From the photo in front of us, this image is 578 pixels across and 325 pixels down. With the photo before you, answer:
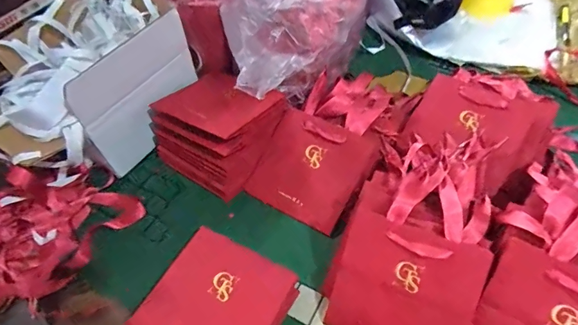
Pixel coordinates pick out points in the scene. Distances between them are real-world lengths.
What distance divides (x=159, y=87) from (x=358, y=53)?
0.364 m

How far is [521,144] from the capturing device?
49.8 cm

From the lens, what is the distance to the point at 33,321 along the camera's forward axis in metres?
0.446

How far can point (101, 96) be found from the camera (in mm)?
474

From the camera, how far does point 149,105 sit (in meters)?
0.543

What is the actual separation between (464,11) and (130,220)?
0.696 m

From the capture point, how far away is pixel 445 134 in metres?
0.512

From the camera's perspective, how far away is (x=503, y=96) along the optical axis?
1.715 feet

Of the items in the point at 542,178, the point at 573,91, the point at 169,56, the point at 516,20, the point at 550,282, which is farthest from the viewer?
the point at 516,20

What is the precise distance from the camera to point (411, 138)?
50.9 centimetres

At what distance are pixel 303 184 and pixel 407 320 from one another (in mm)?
211

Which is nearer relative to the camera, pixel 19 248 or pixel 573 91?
pixel 19 248

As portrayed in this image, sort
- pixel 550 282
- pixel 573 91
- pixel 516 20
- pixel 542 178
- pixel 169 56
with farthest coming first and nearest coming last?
pixel 516 20 > pixel 573 91 > pixel 169 56 > pixel 542 178 > pixel 550 282

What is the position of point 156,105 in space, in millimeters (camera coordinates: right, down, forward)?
(-192, -83, 553)

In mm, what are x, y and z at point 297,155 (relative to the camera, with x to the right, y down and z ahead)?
(11, -9, 529)

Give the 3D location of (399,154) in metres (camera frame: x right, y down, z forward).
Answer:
(0.147, -0.011, 0.506)

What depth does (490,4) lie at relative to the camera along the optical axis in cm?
73.5

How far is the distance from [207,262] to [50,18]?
15.37 inches

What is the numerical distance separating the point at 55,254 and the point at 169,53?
0.992 ft

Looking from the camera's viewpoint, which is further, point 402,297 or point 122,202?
point 122,202

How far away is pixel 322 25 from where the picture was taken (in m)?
0.497

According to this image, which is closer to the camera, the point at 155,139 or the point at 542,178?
the point at 542,178

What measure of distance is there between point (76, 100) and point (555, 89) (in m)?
0.713
